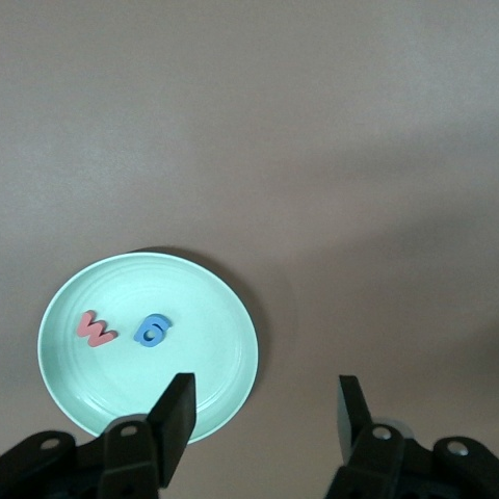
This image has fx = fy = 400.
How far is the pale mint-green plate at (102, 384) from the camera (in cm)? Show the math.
Actual size ≈ 19.7 cm
Edges: (39, 338), (257, 352)
Size in the image = √((257 - 39)² + (352 - 338)²) = 218 px
Distance from the camera = focal length · actual size / size in the image = 400 · 19.7 / 218 = 36.1 cm
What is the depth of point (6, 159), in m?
0.35
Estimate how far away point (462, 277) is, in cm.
41.5
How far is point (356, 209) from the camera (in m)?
0.39
